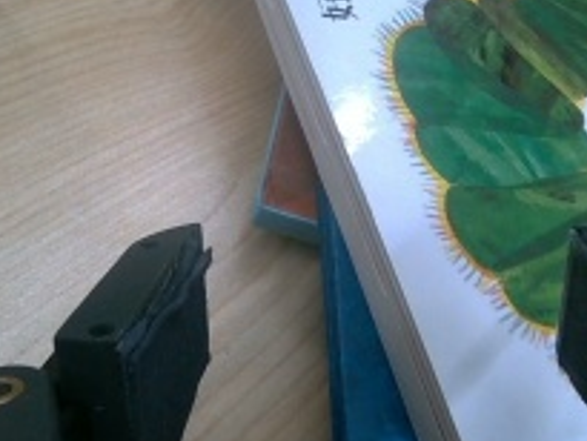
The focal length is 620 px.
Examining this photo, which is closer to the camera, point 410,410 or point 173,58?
point 410,410

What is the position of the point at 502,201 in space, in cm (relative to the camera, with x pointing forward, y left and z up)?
(11.2, -3.8, 0.3)

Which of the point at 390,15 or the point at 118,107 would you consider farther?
the point at 118,107

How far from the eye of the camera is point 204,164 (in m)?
0.16

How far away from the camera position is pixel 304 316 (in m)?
0.15

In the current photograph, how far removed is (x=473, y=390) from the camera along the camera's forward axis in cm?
9.4

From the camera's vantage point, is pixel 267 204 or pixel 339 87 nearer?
pixel 339 87

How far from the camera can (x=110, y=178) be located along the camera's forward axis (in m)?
0.15

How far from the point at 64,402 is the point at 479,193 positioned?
0.252ft

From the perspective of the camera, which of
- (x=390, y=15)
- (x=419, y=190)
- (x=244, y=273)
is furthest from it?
(x=244, y=273)

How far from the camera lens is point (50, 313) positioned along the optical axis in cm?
13.5

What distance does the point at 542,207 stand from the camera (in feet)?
0.38

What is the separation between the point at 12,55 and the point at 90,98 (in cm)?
2.0

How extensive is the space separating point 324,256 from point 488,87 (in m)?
0.05

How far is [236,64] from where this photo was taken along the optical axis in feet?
0.56

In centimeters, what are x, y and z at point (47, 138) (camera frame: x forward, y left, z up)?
(14.9, 5.7, 1.9)

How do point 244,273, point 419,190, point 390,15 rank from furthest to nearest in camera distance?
point 244,273
point 390,15
point 419,190

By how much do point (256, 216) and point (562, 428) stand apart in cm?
7.5

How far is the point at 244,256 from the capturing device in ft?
0.50

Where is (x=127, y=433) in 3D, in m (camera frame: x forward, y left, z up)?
(0.068, 0.018, -0.023)

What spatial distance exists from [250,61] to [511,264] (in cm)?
9.7

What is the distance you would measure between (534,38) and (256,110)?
7.1cm

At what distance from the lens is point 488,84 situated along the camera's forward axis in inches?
5.01
